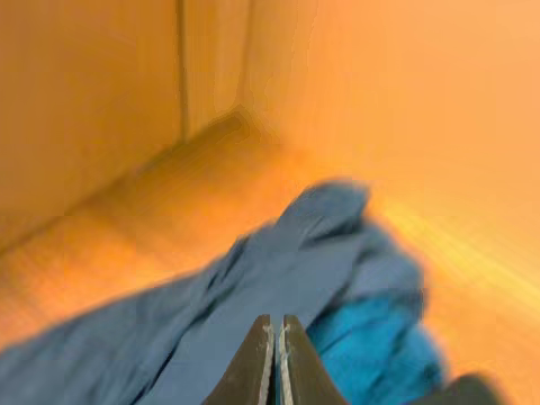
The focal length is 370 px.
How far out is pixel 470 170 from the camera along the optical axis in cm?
41.2

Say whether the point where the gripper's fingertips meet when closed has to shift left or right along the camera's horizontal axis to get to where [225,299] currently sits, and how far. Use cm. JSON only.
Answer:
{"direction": "left", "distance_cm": 3.9}

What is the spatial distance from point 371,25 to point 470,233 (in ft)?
0.930

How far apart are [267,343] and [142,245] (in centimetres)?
36.6

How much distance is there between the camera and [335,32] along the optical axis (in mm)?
420

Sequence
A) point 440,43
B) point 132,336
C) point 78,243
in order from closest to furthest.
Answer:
point 132,336
point 440,43
point 78,243

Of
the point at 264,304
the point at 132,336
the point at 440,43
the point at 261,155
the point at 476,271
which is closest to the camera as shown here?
the point at 264,304

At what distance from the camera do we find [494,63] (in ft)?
1.107

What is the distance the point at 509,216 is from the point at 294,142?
30.3cm

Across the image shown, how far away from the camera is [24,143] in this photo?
1.145 feet

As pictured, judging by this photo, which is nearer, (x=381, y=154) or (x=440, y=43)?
(x=440, y=43)

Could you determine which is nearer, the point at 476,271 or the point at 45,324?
the point at 45,324

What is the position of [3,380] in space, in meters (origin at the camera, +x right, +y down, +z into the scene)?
(-0.214, 0.143, 0.297)

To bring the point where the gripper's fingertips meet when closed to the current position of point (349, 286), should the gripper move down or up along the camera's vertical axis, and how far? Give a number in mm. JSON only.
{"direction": "down", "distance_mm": 36}

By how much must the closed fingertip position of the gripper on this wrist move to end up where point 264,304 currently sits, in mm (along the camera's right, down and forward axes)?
(-6, 47, 194)

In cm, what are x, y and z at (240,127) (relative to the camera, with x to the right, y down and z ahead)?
(-4.7, -11.8, 57.8)

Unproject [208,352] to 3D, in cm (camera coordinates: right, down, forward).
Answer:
(-4.6, 11.4, 27.7)

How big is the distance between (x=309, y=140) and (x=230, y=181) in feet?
0.447

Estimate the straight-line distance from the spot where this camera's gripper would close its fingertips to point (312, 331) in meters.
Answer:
0.206

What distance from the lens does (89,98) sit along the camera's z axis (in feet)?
1.252

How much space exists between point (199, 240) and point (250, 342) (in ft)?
1.183

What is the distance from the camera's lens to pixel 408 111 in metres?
0.420

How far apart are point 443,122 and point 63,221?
0.443m

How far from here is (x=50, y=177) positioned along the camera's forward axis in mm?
390

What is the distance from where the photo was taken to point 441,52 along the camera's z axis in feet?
1.184

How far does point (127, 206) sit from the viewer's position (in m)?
0.446
